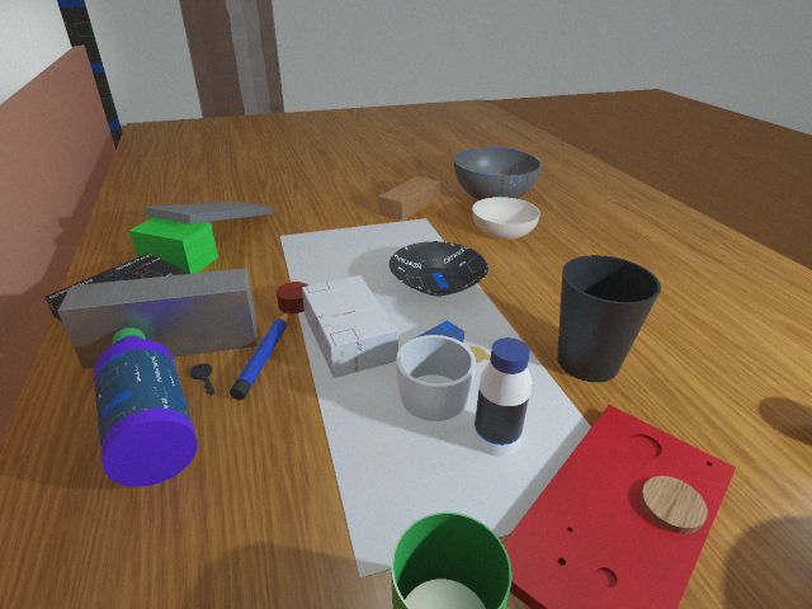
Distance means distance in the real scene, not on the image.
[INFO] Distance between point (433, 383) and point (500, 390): 0.069 m
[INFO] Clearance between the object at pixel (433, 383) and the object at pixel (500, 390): 0.017 m
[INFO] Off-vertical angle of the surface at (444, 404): 5 degrees
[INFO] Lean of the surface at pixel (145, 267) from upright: 90 degrees
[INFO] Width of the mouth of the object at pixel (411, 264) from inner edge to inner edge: 0.123 m
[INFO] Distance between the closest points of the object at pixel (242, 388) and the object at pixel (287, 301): 0.007 m
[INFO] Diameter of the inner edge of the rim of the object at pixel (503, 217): 0.101 m
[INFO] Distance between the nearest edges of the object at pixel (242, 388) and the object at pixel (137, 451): 0.043 m
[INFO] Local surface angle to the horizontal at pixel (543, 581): 0 degrees
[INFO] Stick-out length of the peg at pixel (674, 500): 0.008 m
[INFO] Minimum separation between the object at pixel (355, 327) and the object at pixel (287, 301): 0.011 m
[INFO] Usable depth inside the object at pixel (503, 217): 0.031 m
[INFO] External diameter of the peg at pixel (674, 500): 0.046 m
